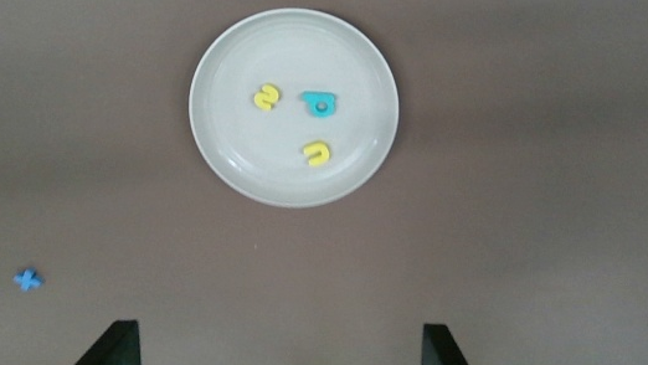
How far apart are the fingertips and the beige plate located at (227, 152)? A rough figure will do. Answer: About 0.34m.
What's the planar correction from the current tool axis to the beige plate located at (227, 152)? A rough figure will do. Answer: Left by 0.08m; up by 0.03m.
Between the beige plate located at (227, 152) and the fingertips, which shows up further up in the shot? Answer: The beige plate located at (227, 152).
